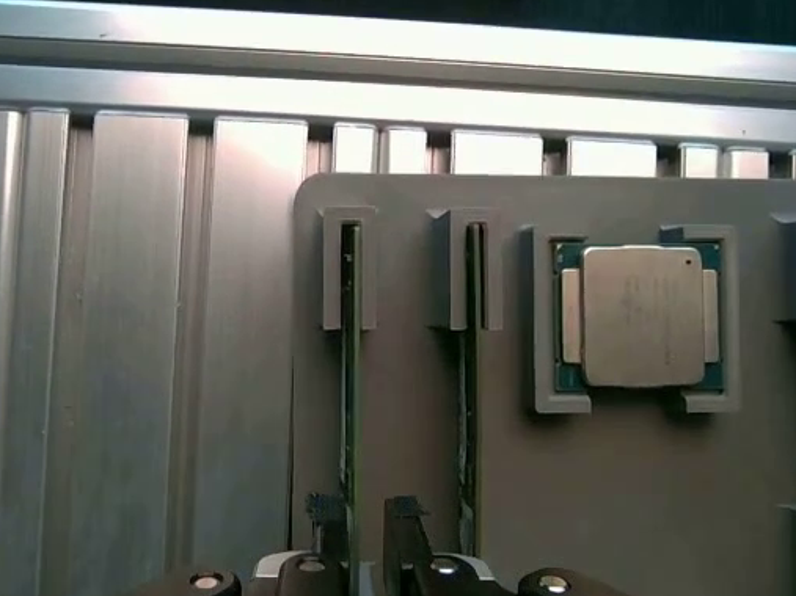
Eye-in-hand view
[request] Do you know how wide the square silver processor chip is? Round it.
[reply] 4 centimetres
